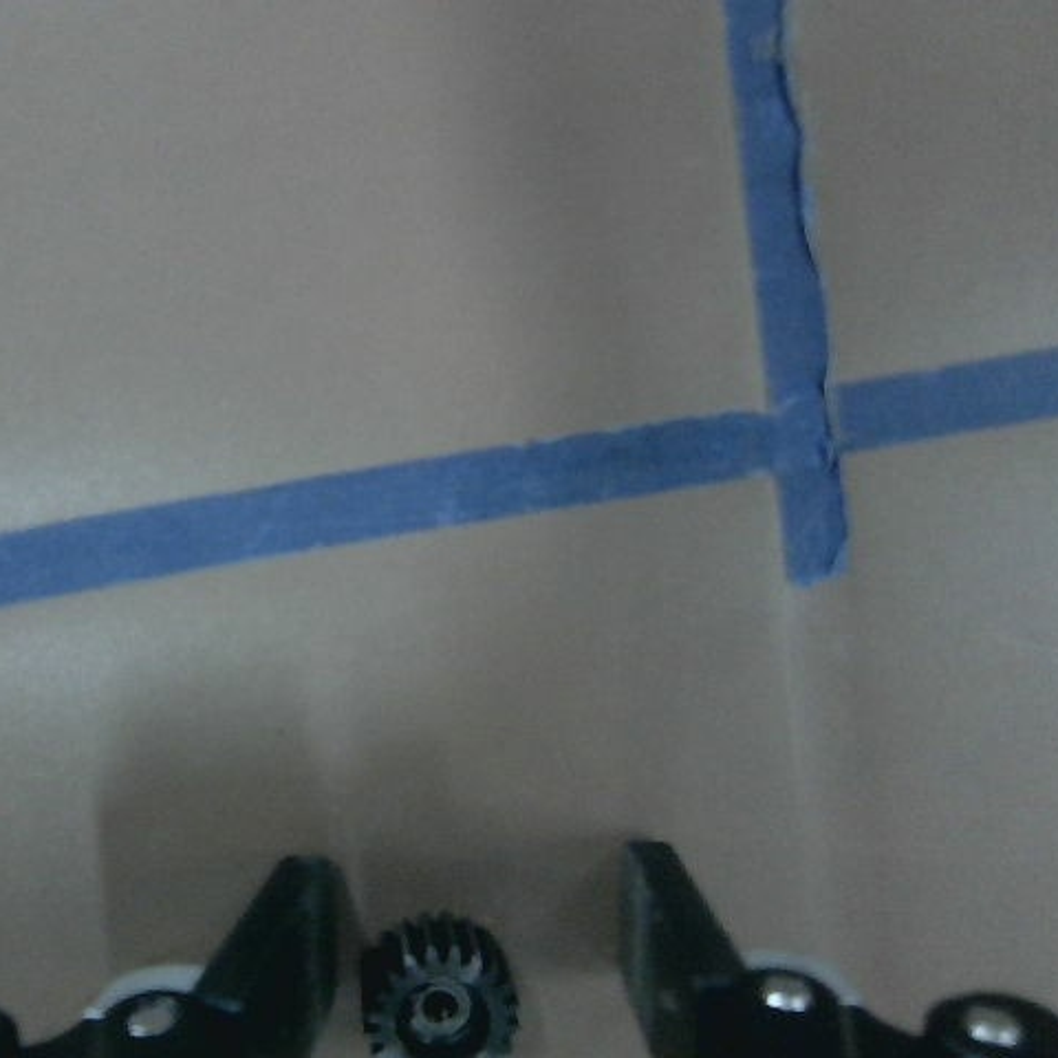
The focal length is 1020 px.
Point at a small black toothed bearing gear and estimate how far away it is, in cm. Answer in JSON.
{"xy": [437, 986], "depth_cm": 14.4}
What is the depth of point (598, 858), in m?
0.152
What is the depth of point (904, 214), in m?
0.144
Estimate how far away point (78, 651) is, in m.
0.143
